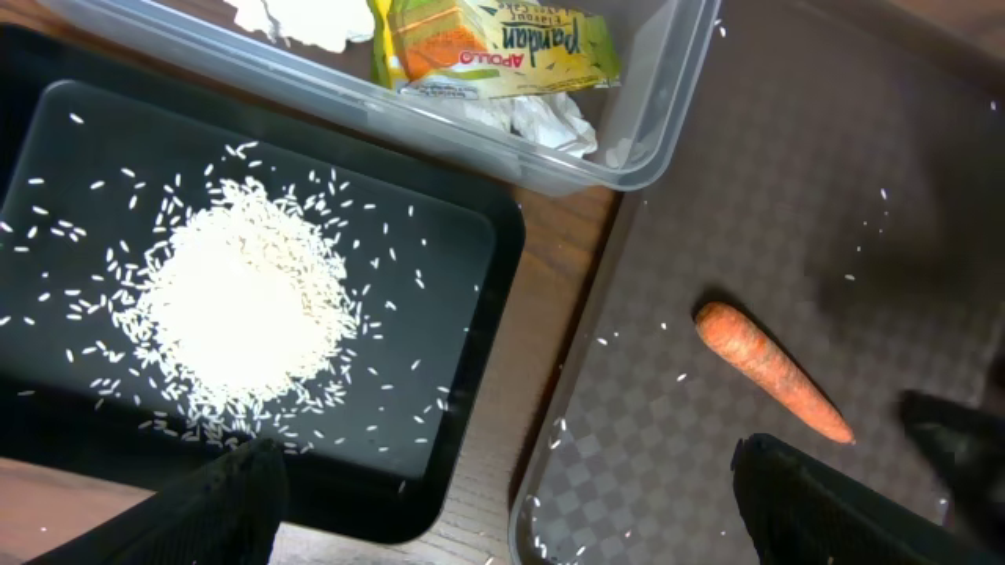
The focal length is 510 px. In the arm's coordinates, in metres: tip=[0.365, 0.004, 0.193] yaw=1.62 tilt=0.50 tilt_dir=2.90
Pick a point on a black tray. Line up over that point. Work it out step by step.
Black tray: at (65, 157)
Spot straight below the gripper: (449, 349)
Gap right in the picture: about -0.202 m
Gap up in the picture: about 0.100 m
Picture right, in the arm's axes = (cos(yaw), sin(yaw)) = (cos(1.62), sin(1.62)) = (-0.049, 0.999)
Picture up, in the arm's axes = (-sin(yaw), cos(yaw)) = (-0.999, -0.049)
Move = gap right * picture right + gap up * picture up = -0.202 * (-0.049, 0.999) + 0.100 * (-0.999, -0.049) = (-0.090, -0.207) m
New position = tip + move = (0.365, 0.004) + (-0.090, -0.207) = (0.275, -0.203) m
Distance to move = sqrt((-0.090)^2 + (-0.207)^2) = 0.226 m
Lined up before moving (within 0.02 m)? 0.226 >= 0.02, so no
